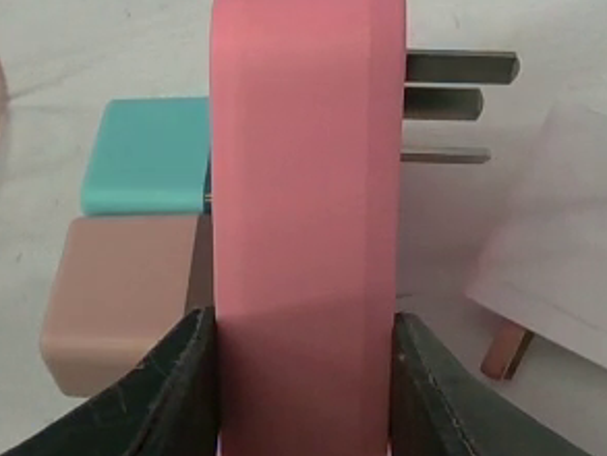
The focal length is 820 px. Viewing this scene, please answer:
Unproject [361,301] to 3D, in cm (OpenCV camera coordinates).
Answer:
(0.9, 1.2, 13.1)

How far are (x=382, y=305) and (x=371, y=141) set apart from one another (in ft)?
0.088

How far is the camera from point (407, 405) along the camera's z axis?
0.380 ft

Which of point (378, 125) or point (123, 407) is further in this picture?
point (378, 125)

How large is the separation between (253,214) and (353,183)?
16mm

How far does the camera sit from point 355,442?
0.457 feet

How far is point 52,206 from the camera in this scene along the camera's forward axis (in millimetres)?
318

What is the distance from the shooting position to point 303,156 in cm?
12.5

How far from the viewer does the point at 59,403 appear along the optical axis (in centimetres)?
30.0

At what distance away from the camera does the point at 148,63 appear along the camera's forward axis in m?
0.308

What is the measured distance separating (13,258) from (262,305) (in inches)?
8.64

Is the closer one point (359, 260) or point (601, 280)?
point (359, 260)

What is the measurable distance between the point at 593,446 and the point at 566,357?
0.024 m

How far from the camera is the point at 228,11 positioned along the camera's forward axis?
0.124 meters

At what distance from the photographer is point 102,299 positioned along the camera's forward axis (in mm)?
181

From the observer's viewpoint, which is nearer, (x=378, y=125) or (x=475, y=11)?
(x=378, y=125)

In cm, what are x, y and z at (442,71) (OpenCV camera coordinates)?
(2.5, -2.8, 14.4)

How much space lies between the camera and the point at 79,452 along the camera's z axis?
0.275ft

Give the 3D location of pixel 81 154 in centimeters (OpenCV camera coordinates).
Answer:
(-8.5, -2.8, 31.5)

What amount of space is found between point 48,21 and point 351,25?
248 mm

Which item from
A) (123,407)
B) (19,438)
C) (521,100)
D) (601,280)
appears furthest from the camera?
(19,438)

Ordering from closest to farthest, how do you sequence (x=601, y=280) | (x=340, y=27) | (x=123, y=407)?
(x=123, y=407), (x=340, y=27), (x=601, y=280)
